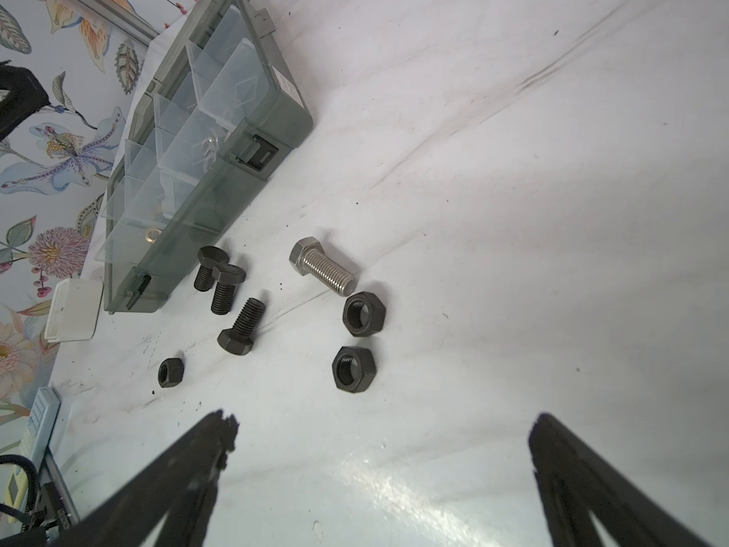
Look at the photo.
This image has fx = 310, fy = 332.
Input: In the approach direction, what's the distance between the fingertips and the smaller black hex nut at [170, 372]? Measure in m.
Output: 0.162m
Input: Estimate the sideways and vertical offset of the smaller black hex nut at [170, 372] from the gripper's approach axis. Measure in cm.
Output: 19.5cm to the left, 14.7cm down
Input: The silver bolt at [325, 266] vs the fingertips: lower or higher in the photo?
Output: higher
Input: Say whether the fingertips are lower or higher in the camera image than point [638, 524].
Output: higher
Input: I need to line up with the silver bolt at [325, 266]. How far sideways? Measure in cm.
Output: 3.1cm to the left
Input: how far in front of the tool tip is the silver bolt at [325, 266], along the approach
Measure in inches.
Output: 4.9in
